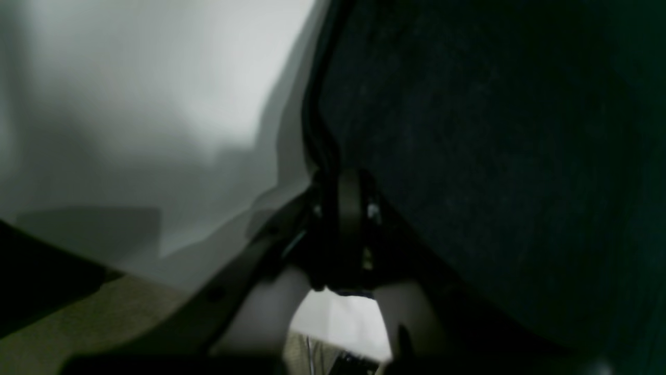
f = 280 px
Question: I'd like the distance from the camera to the surface at x=367, y=120. I need it in centimetres. Tell me briefly.
Answer: From the lens, the surface at x=367, y=120 is about 11.6cm away.

Question: what is distance of the surface at x=28, y=86 to the camera
I need it in centimetres. Tell me briefly.
Answer: The camera is separated from the surface at x=28, y=86 by 10.8cm.

Question: Tell me the distance from the viewpoint to the surface at x=39, y=37. I need it in centimetres. Tell me briefly.
Answer: The camera depth at the surface at x=39, y=37 is 10.9cm.

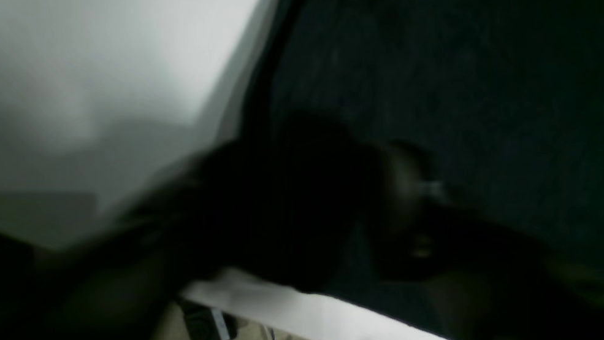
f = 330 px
Question: I'd like the distance from the camera to the surface at x=103, y=113. I need it in centimetres. Tell me briefly.
Answer: From the lens, the surface at x=103, y=113 is about 11.6cm away.

Question: what is distance of the surface at x=71, y=116 to the camera
I need it in centimetres. Tell me briefly.
Answer: The camera is separated from the surface at x=71, y=116 by 11.5cm.

Question: Tell me the distance from the viewpoint to the surface at x=59, y=54. I need it in centimetres. Tell me briefly.
Answer: The camera depth at the surface at x=59, y=54 is 11.4cm.

